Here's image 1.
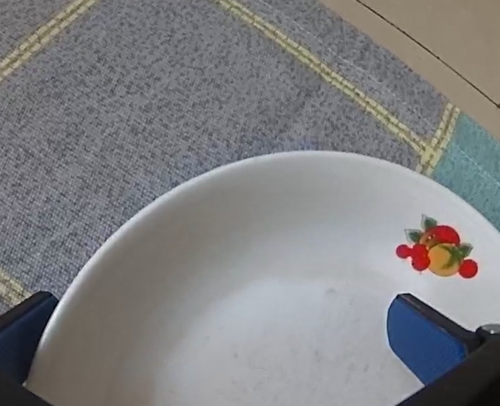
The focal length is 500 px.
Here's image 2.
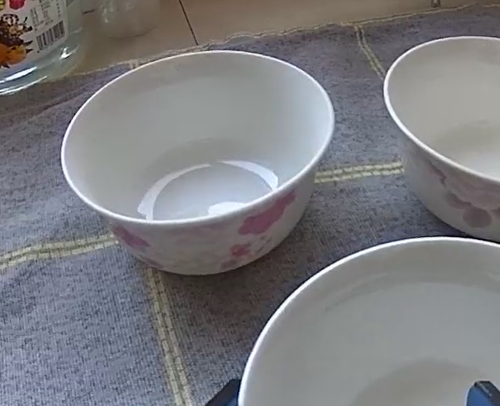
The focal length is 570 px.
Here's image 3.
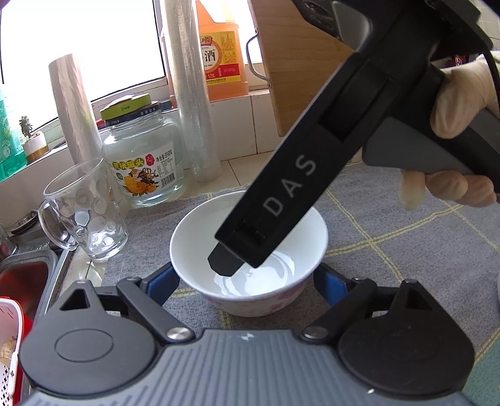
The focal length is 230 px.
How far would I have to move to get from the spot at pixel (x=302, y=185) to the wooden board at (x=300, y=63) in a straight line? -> About 0.321 meters, straight-line.
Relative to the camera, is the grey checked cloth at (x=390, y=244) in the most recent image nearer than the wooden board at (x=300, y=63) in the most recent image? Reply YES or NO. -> YES
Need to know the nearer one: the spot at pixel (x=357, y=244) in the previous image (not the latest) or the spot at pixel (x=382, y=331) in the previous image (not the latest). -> The spot at pixel (x=382, y=331) in the previous image (not the latest) is closer to the camera.
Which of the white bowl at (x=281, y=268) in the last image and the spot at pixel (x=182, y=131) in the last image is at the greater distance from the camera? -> The spot at pixel (x=182, y=131) in the last image sits farther back.
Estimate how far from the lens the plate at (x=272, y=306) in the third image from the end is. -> Looks like 0.161 meters.
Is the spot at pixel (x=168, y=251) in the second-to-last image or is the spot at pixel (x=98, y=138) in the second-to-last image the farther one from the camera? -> The spot at pixel (x=98, y=138) in the second-to-last image is farther.
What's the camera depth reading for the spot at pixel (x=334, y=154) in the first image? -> Roughly 0.149 meters.
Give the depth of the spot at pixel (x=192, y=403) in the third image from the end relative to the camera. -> 0.146 meters, roughly.
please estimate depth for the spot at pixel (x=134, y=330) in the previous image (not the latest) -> Looks like 0.216 meters.
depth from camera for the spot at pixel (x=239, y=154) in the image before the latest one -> Around 0.273 meters.
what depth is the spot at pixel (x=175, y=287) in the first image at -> It's roughly 0.146 meters from the lens.
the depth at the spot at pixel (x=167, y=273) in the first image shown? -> Roughly 0.142 meters from the viewpoint.
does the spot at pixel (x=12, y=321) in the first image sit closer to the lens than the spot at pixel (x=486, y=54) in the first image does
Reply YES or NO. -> YES
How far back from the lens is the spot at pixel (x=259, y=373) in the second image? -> Close to 0.142 meters.
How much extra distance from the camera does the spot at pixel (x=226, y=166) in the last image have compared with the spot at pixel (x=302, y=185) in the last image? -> The spot at pixel (x=226, y=166) in the last image is farther by 0.323 meters.
